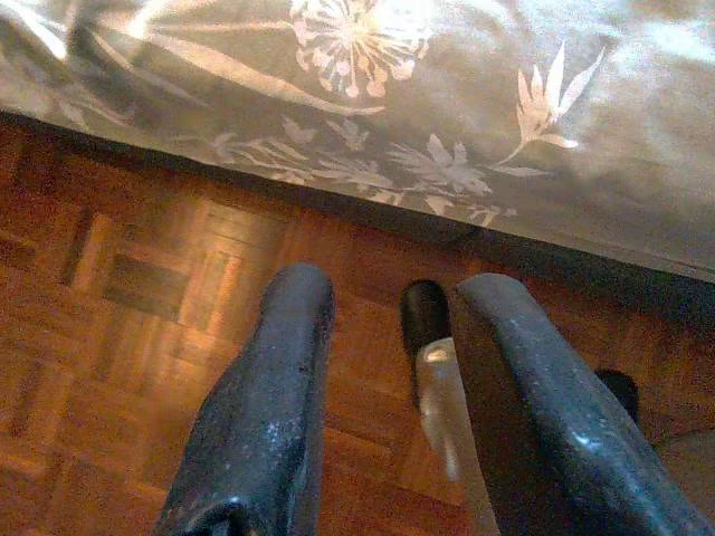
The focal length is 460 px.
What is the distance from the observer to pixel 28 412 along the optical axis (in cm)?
72.6

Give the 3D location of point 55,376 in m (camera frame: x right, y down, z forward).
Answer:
(-0.490, 0.177, 0.725)

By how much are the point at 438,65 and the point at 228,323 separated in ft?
1.811

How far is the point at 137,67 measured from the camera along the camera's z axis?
30.5cm

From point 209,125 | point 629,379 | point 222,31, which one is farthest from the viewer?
point 629,379

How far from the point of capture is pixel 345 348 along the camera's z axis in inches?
27.20

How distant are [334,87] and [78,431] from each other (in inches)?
28.51

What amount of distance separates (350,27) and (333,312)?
0.750ft

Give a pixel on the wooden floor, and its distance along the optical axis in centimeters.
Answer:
(101,312), 72.2 centimeters

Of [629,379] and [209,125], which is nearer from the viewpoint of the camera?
[209,125]

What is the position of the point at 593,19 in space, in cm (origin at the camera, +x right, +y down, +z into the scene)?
(13.3, -13.9, 24.6)

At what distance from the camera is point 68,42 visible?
0.298 m

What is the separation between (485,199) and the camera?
0.346m

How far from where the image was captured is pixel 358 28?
265mm

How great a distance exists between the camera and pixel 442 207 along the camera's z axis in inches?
15.74

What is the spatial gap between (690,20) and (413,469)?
63.3cm

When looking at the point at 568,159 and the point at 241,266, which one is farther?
the point at 241,266

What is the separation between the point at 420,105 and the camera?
0.276m
